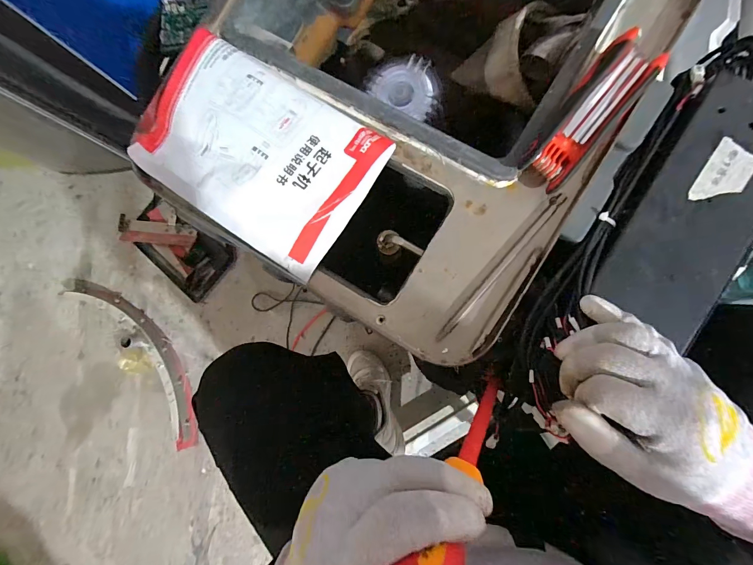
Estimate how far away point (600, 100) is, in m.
0.244
